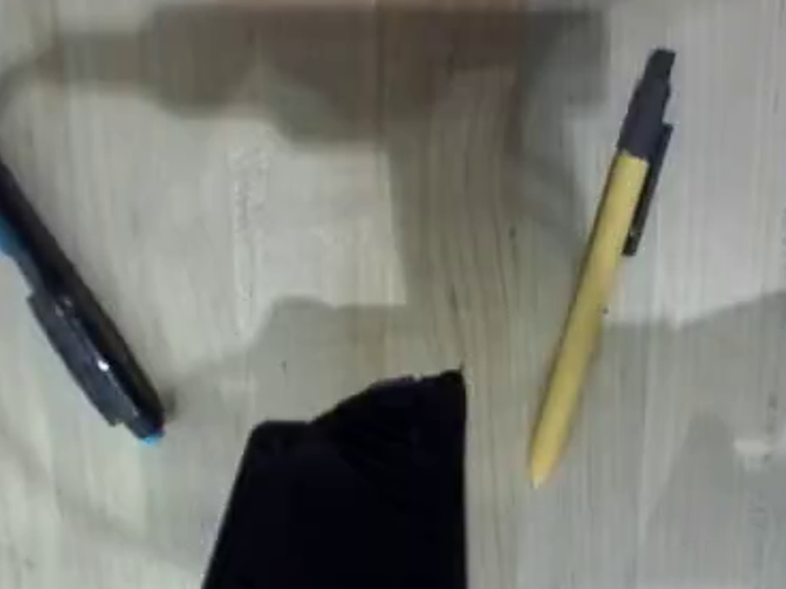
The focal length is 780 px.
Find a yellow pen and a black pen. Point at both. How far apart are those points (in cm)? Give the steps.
Yellow pen: pixel (599, 274), depth ≈ 25.5 cm
Black pen: pixel (16, 231), depth ≈ 22.8 cm
Difference in the image plane ≈ 17.6 cm
Depth difference = 25.5 - 22.8 = 2.7 cm
Straight-line distance = √(difference in the image plane² + depth difference²) = √(17.6² + 2.7²) = 17.8 cm
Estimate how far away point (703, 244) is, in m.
0.26
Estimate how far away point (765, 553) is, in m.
0.29
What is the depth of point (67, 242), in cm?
23.7
